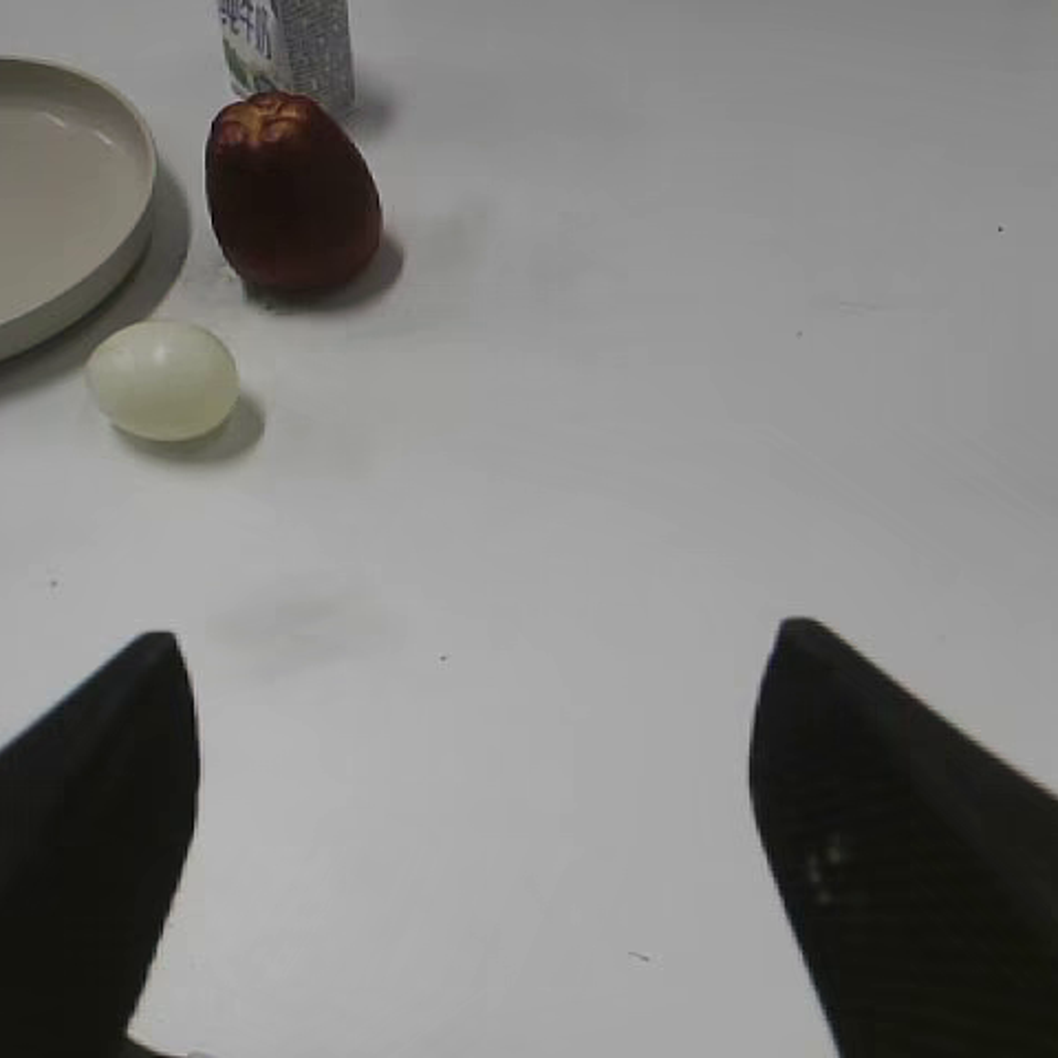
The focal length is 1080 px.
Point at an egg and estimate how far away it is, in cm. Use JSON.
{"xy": [162, 380], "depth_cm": 37.6}
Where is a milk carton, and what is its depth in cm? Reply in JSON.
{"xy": [289, 47], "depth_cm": 48.6}
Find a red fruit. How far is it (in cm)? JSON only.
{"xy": [294, 190], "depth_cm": 40.8}
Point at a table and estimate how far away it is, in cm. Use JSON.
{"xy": [708, 397], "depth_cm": 41.5}
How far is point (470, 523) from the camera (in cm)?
38.8
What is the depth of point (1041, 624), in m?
0.351
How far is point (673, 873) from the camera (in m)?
0.310
